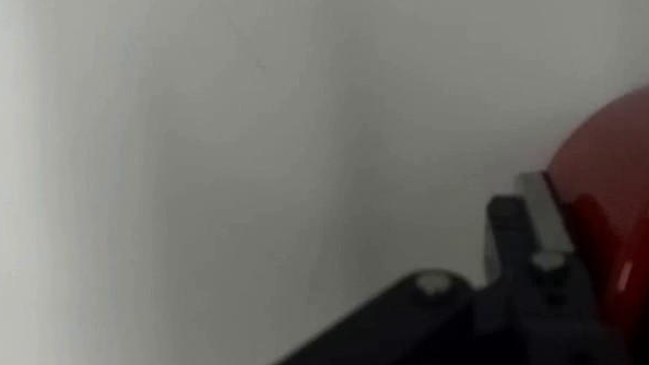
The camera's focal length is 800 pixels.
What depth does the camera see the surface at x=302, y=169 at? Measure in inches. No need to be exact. About 8 inches.
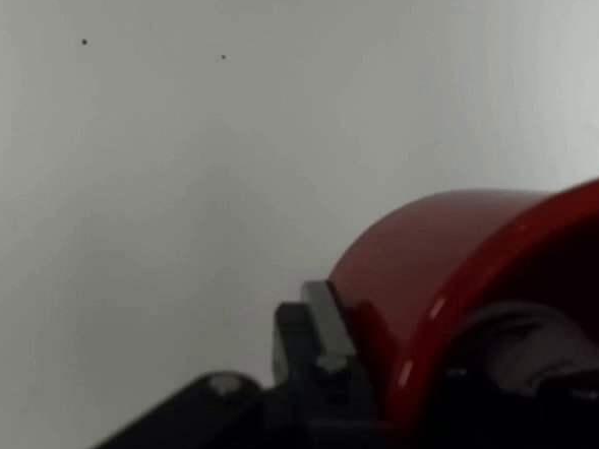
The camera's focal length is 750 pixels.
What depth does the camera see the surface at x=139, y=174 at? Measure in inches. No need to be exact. About 10 inches.
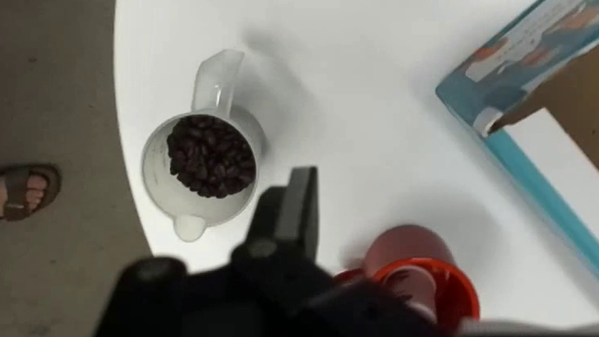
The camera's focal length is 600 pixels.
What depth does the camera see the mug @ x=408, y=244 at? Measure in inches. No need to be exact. About 19 inches.
